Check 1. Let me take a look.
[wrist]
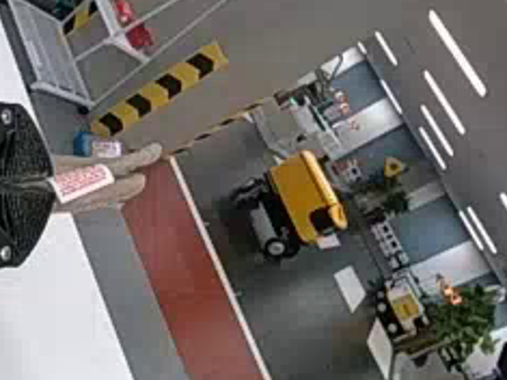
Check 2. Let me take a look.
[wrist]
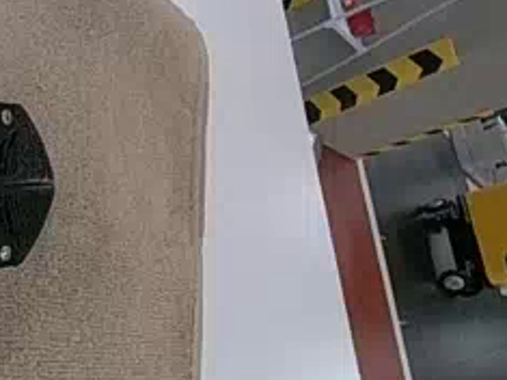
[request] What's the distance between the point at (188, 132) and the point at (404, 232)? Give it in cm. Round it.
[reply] 343 centimetres
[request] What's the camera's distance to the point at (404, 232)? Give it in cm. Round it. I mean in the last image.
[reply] 354 centimetres
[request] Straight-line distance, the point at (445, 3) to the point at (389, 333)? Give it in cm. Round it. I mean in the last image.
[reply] 176 centimetres
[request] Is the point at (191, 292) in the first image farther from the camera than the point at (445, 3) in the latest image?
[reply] Yes
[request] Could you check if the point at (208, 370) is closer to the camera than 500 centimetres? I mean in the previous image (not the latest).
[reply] Yes
